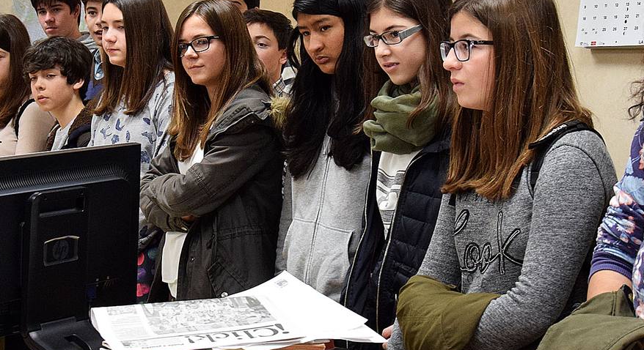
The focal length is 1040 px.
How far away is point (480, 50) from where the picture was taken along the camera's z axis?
1913 mm

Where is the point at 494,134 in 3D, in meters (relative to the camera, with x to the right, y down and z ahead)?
(0.31, -0.07, 1.89)

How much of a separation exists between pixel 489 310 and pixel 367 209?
661 millimetres

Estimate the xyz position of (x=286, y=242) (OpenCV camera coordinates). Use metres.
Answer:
(-0.09, 0.17, 2.55)

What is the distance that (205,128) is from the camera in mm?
2749

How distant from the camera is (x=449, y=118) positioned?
7.13 feet

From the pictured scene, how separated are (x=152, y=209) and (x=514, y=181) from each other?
1162mm

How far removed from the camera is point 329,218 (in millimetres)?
2431

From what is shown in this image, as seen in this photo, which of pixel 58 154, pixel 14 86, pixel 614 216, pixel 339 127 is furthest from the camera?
pixel 14 86

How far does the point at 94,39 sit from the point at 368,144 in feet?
6.44

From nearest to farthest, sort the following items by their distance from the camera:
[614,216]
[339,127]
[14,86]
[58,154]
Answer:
[614,216], [58,154], [339,127], [14,86]

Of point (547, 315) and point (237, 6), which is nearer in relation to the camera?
point (547, 315)

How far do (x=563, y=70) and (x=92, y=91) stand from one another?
227 centimetres

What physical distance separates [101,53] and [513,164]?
208 cm

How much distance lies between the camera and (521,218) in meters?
1.82

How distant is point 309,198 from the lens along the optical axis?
250 cm

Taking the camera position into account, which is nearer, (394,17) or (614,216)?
(614,216)

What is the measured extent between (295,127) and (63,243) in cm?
76

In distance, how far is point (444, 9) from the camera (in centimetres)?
233

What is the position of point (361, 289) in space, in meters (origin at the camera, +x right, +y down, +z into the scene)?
(0.09, 0.25, 2.32)

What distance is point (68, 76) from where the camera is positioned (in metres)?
3.51

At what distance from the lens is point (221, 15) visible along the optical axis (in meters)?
2.75
